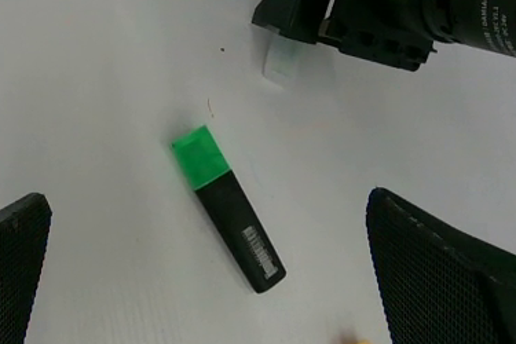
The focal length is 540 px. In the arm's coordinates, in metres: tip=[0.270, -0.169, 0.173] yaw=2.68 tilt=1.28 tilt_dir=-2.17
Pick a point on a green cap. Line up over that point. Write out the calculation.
Green cap: pixel (204, 164)
Where the gripper would land: (81, 272)
Offset right in the image ≈ 0.064 m
Offset up in the image ≈ 0.064 m
Image right, in the arm's axes = (cos(yaw), sin(yaw)) = (cos(2.68), sin(2.68)) = (-0.895, 0.445)
Image up, in the arm's axes = (-sin(yaw), cos(yaw)) = (-0.445, -0.895)
Move = offset right * image right + offset up * image up = 0.064 * (-0.895, 0.445) + 0.064 * (-0.445, -0.895) = (-0.086, -0.029) m
Goal = tip + move = (0.270, -0.169) + (-0.086, -0.029) = (0.184, -0.198) m
Length of the move = sqrt((-0.086)^2 + (-0.029)^2) = 0.091 m
Lined up to begin with (within 0.02 m)? 0.091 >= 0.02, so no
